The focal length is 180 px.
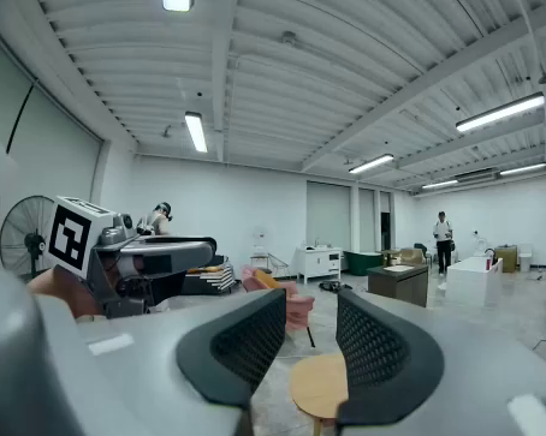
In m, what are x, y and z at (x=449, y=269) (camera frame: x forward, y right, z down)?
(2.181, 2.975, 0.981)

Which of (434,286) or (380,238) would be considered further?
(380,238)

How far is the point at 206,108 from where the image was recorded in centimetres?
236.0

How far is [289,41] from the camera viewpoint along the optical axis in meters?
1.159

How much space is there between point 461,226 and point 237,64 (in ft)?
22.531

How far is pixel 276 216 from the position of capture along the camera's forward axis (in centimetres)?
450.1

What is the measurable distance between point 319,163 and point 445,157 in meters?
3.127

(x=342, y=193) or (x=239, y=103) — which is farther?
(x=342, y=193)

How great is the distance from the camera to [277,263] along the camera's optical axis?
164.77 inches

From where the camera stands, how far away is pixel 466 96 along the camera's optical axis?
1145 millimetres

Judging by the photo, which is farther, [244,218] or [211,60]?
[244,218]

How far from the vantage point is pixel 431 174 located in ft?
12.814

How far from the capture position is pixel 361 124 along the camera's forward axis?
2181mm

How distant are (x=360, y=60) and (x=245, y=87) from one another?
4.304 ft

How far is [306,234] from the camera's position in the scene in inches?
183.71

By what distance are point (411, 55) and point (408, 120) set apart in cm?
125.9

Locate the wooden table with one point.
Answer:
(319, 384)

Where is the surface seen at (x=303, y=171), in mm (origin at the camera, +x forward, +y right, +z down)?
(4278, 723, -1145)
